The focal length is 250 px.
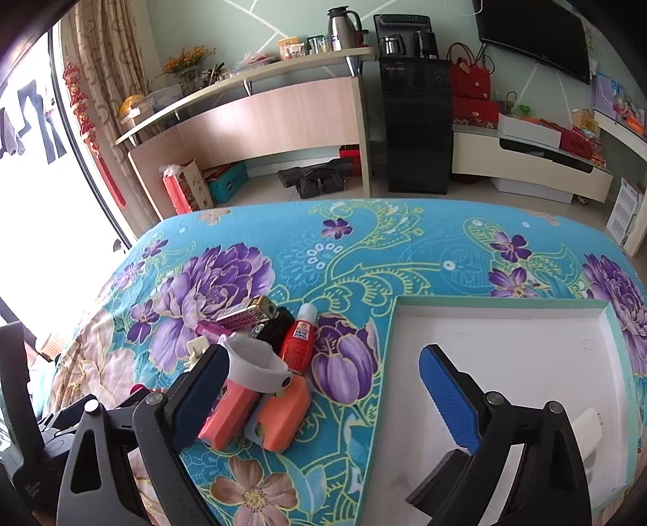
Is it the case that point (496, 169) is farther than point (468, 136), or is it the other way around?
point (496, 169)

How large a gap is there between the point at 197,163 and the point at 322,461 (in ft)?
5.938

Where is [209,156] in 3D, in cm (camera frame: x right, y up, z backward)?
(-75.4, 81.5, -139.2)

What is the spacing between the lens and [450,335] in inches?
8.17

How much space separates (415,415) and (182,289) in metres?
0.329

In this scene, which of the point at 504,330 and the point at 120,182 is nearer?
the point at 504,330

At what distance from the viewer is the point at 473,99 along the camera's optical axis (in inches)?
34.08

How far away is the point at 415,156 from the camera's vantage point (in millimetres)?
1039

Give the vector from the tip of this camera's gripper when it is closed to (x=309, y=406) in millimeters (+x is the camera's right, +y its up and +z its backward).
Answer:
(-12, -73, -63)

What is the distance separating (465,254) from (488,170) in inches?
44.45

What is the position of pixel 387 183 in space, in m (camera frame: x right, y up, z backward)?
(0.365, 0.530, -1.283)

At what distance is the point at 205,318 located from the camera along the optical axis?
0.278 metres

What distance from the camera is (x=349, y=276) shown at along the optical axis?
0.281 metres

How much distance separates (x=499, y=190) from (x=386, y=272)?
1.368m

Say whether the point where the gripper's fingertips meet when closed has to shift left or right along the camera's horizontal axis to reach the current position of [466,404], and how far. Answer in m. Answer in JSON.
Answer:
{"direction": "right", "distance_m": 0.047}

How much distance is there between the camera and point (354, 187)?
4.089 feet

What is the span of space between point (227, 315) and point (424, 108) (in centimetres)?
114.4

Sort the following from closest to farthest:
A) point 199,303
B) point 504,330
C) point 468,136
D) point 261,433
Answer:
point 261,433 < point 504,330 < point 199,303 < point 468,136

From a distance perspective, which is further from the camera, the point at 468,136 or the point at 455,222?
the point at 468,136

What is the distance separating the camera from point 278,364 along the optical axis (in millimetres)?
189

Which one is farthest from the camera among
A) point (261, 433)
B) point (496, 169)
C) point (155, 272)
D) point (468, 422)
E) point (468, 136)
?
point (496, 169)

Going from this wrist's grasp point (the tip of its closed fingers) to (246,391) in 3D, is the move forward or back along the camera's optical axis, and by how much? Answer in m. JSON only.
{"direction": "forward", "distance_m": 0.044}

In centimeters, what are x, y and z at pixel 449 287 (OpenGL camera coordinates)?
(13.8, -1.0, -24.6)

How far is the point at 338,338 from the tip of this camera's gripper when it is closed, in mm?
110

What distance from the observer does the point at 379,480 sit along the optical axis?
0.135 m

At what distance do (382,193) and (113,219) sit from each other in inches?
64.85

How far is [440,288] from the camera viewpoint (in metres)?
0.248
